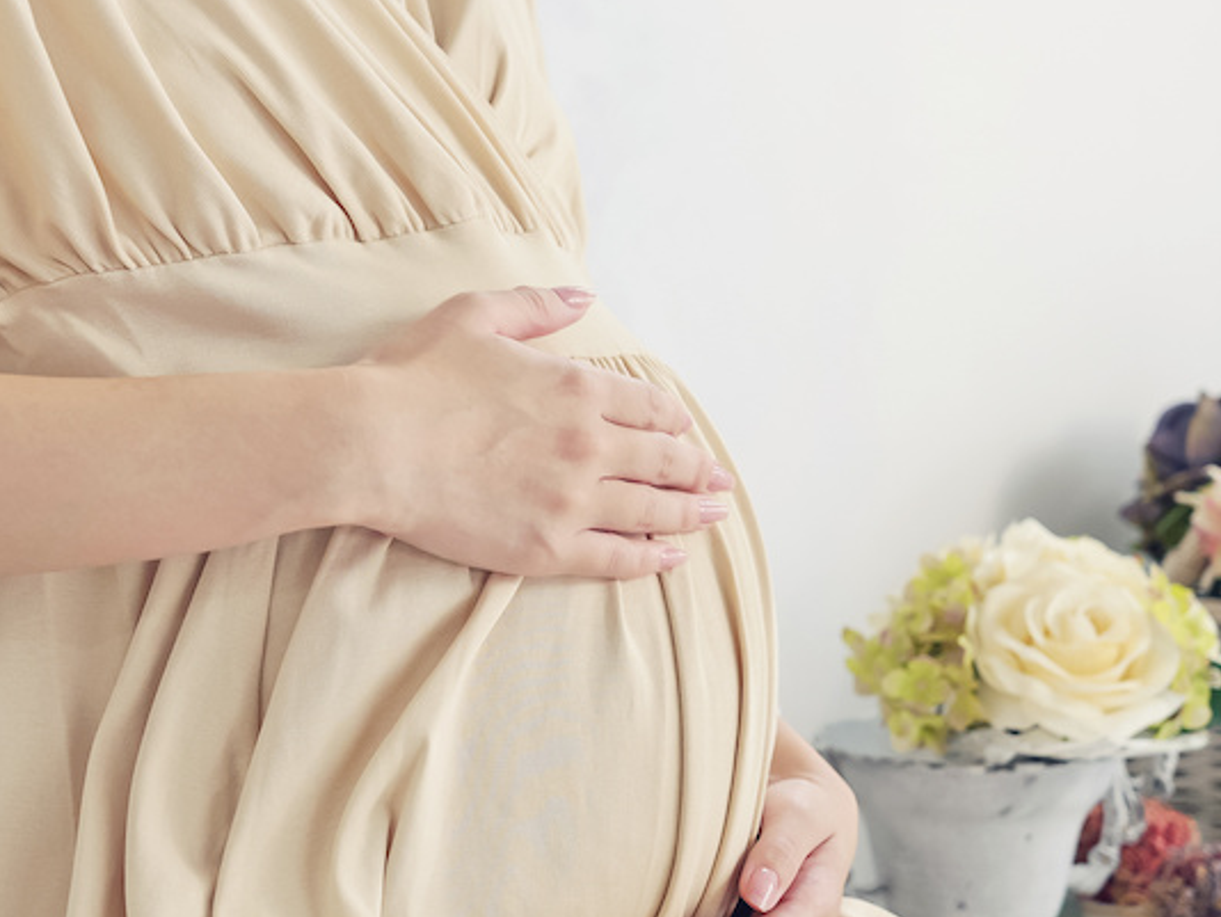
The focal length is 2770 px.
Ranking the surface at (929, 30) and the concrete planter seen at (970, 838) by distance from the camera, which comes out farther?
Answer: The surface at (929, 30)
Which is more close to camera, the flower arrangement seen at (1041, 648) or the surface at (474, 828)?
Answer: The surface at (474, 828)
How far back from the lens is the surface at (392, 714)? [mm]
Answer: Roughly 910mm
